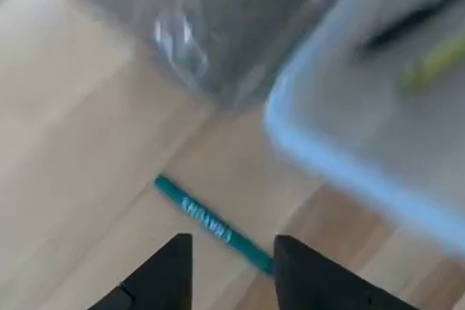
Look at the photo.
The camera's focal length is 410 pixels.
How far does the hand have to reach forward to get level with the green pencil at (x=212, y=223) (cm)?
Roughly 10.2 centimetres.
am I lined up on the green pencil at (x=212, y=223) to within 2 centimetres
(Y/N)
N.
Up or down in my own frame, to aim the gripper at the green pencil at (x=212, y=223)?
Down.
